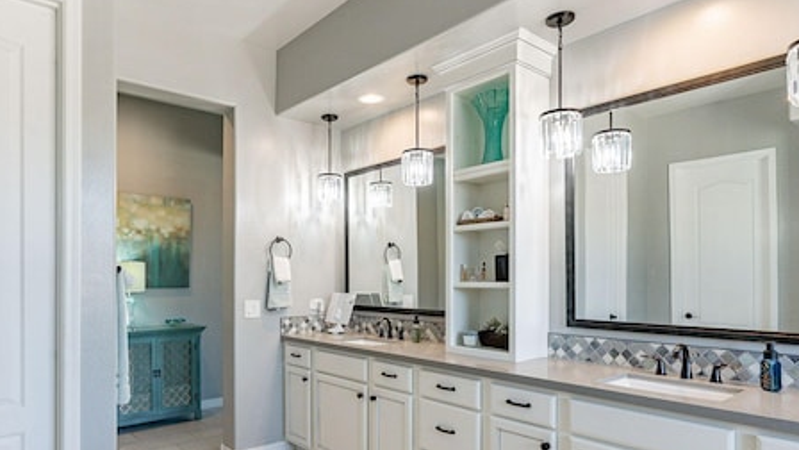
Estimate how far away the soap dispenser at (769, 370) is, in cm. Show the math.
Opposite edges: (771, 342), (771, 392)
True size ~ 18.9 cm
Apparent size = 392 - 342 = 50 px
Focal length ~ 500 px
Depth = focal length * true size / apparent size = 500 * 18.9 / 50 = 189.0 cm
